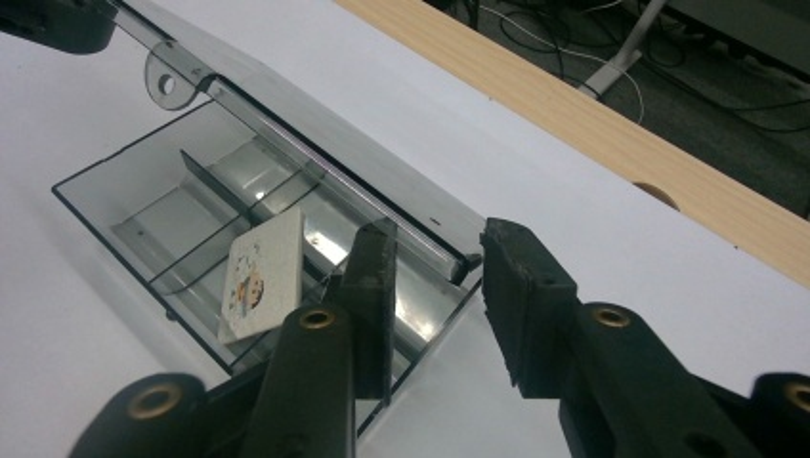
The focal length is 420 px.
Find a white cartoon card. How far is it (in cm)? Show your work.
Location: (266, 258)
Endpoints: (257, 333), (272, 220)
Size in the image = sqrt((272 - 257)**2 + (333 - 220)**2) = 114 px
True size ~ 5.6 cm
Distance from the camera = focal length * true size / size in the image = 420 * 5.6 / 114 = 20.6 cm
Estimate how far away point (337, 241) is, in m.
0.248
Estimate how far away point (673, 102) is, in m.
1.432
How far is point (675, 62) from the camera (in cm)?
156.1
